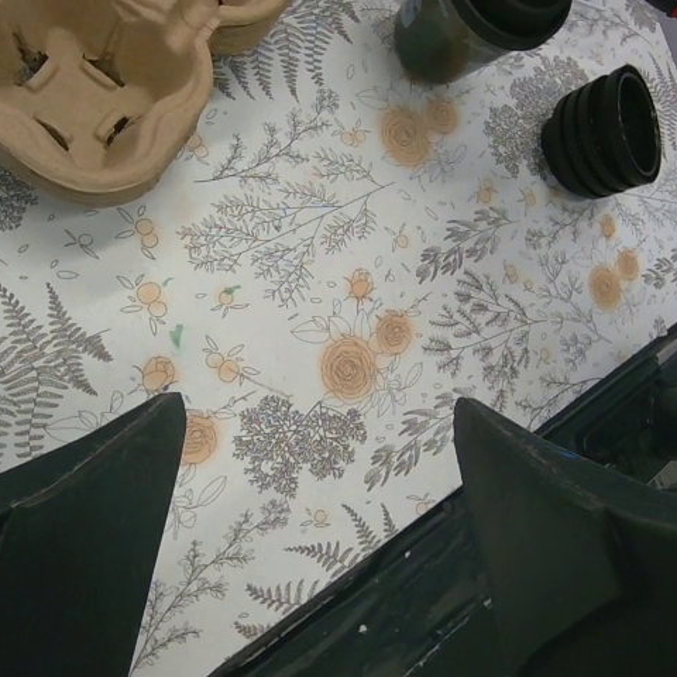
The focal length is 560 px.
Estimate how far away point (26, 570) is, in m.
0.072
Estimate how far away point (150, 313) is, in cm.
29.9
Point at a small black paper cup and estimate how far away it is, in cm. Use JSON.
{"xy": [601, 141], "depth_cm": 40.4}
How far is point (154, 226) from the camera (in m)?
0.305
